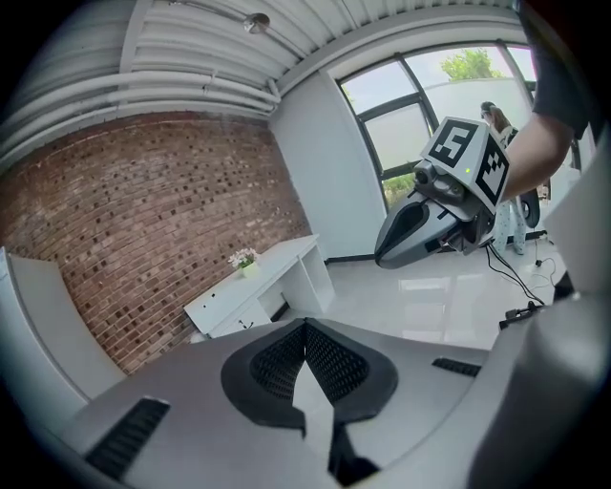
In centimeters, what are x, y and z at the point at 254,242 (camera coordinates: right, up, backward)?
(-46.3, 1.4, -124.0)

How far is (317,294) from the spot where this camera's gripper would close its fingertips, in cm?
135.7

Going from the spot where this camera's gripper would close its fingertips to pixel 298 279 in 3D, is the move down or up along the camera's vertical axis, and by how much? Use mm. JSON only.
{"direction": "down", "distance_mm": 270}

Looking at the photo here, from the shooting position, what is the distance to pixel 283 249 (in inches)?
45.57

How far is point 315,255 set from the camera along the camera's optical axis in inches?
50.65

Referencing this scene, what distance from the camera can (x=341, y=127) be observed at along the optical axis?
1458 millimetres

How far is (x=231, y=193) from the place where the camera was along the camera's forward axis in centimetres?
108.7

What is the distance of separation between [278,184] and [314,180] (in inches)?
20.65

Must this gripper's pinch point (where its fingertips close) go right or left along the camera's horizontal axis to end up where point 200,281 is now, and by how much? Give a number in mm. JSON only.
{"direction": "left", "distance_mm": 714}

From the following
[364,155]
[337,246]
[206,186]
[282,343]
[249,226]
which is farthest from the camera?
[337,246]

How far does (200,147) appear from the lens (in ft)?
2.796

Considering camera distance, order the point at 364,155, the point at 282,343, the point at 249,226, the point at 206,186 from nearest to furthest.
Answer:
the point at 282,343
the point at 206,186
the point at 249,226
the point at 364,155

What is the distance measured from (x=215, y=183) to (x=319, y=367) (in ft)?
4.176

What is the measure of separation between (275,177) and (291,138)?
66.2 cm

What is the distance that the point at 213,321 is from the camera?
0.494 metres

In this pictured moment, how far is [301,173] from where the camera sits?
1840 mm

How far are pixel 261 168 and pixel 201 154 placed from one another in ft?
2.051

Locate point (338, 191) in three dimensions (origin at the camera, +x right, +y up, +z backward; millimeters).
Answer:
(421, 687, -1800)

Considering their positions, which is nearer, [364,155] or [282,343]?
[282,343]

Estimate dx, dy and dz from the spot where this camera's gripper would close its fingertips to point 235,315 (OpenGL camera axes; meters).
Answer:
(-0.310, -0.254, -0.430)

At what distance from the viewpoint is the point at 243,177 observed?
1.206m

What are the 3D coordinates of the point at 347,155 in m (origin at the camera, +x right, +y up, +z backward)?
(0.515, 1.097, -1.580)

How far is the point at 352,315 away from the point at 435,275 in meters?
0.974

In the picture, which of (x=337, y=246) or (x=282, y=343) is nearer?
(x=282, y=343)

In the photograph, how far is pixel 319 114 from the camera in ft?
4.779

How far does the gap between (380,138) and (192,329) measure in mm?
2519

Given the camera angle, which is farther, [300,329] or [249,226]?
[249,226]
